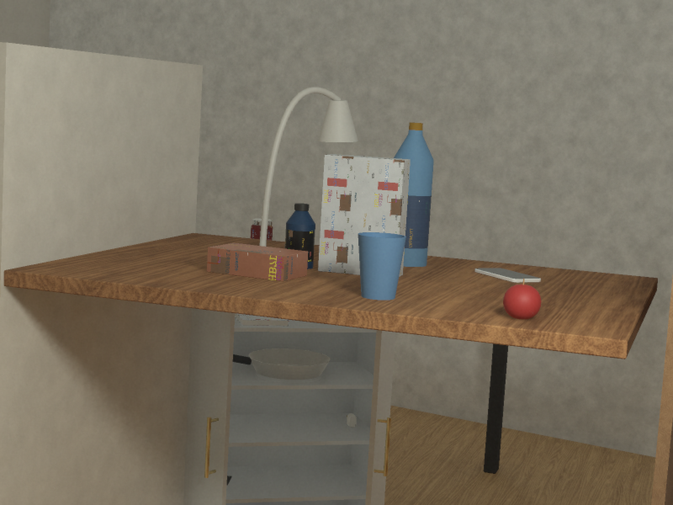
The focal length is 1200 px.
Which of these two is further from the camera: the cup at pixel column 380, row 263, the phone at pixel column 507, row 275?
The phone.

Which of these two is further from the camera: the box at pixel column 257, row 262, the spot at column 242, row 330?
The spot at column 242, row 330.

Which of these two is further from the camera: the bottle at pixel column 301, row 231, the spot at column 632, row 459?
The spot at column 632, row 459.

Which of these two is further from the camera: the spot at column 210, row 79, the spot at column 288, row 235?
The spot at column 210, row 79.

